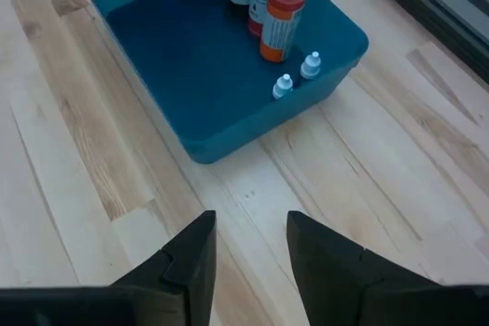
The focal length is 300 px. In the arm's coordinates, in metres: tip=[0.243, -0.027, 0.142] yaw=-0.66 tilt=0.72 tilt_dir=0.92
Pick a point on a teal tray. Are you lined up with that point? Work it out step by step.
Teal tray: pixel (189, 46)
Where the gripper would land if lowered straight down: (237, 258)
Offset right in the picture ≈ -0.049 m
Offset up in the picture ≈ 0.231 m
Picture right, in the arm's axes = (cos(yaw), sin(yaw)) = (cos(-0.66), sin(-0.66)) = (0.790, -0.613)
Picture up, in the arm's axes = (-sin(yaw), cos(yaw)) = (0.613, 0.790)
Move = offset right × picture right + offset up × picture up = -0.049 × (0.790, -0.613) + 0.231 × (0.613, 0.790) = (0.103, 0.213) m
Goal = tip + move = (0.243, -0.027) + (0.103, 0.213) = (0.346, 0.186) m
Distance to move = √(0.103² + 0.213²) = 0.237 m
Lined up (within 0.02 m)? 0.237 ≥ 0.02, so no
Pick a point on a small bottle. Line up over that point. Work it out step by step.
Small bottle: pixel (272, 42)
Where the gripper would land if lowered straight down: (237, 258)
Offset right in the picture ≈ 0.039 m
Offset up in the picture ≈ 0.207 m
Picture right, in the arm's axes = (cos(yaw), sin(yaw)) = (cos(-0.66), sin(-0.66)) = (0.790, -0.613)
Picture up, in the arm's axes = (-sin(yaw), cos(yaw)) = (0.613, 0.790)
Move = offset right × picture right + offset up × picture up = 0.039 × (0.790, -0.613) + 0.207 × (0.613, 0.790) = (0.158, 0.140) m
Goal = tip + move = (0.243, -0.027) + (0.158, 0.140) = (0.401, 0.113) m
Distance to move = √(0.158² + 0.140²) = 0.211 m
Lined up already (within 0.02 m)? 0.211 ≥ 0.02, so no
